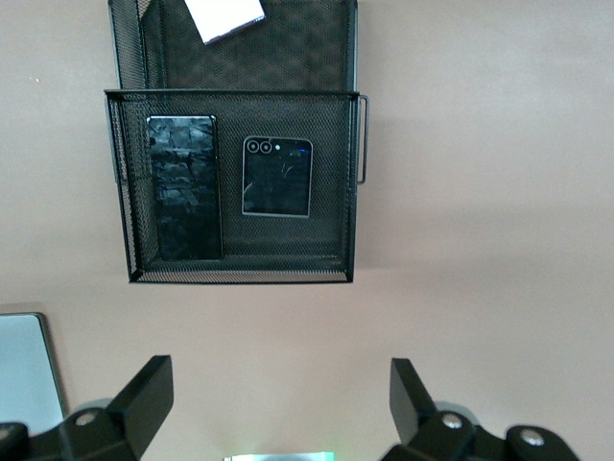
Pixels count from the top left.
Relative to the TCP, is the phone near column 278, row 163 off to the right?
Nope

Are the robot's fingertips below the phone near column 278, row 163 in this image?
Yep

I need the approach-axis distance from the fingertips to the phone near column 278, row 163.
Roughly 23.4 centimeters

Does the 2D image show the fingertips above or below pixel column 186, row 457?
Above

